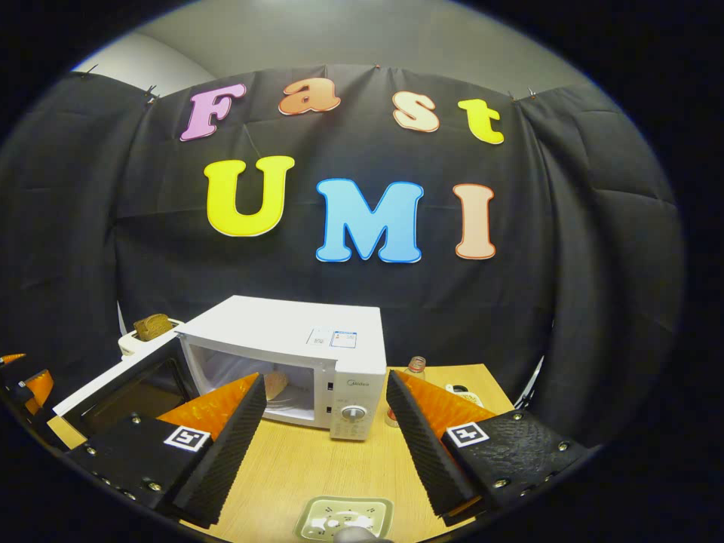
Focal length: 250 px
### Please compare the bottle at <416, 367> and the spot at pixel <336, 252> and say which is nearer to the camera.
The bottle at <416, 367>.

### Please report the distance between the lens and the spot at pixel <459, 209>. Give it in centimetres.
78.4 cm.

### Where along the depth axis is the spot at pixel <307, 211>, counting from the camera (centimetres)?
74.9 cm.

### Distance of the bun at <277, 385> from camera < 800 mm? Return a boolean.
True

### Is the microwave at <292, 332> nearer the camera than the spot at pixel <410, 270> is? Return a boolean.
True

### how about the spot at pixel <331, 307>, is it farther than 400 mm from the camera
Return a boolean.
True

